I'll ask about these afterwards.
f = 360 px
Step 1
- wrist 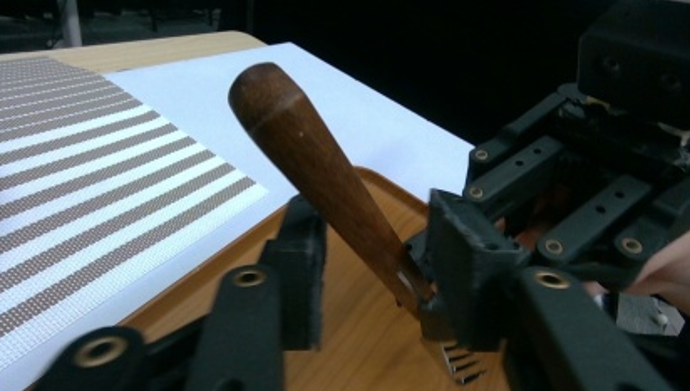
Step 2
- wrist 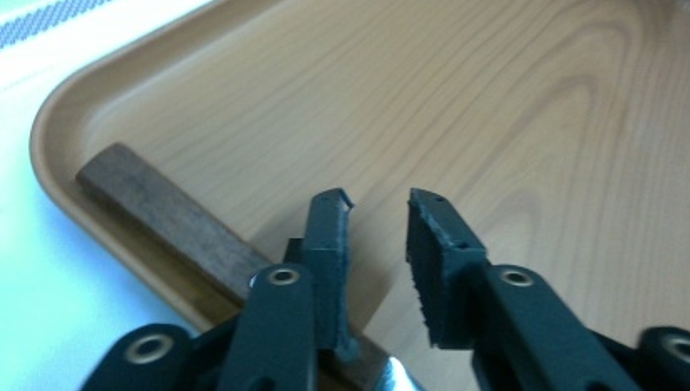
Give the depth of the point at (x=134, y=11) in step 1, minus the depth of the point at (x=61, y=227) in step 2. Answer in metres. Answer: 2.033 meters
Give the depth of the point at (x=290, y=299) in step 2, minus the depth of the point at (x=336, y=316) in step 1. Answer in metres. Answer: -0.166 meters
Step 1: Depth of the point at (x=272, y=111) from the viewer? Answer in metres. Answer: 0.063 meters
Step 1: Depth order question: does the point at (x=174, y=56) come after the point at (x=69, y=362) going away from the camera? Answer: Yes
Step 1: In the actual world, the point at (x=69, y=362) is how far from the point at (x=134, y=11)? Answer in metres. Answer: 2.651 meters
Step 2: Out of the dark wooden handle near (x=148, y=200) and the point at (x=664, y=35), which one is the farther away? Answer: The point at (x=664, y=35)
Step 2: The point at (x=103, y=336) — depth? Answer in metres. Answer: 0.094 meters
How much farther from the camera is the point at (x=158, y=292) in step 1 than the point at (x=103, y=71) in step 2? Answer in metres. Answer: 0.090 meters
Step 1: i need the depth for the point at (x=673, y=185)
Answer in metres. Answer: 0.125 meters
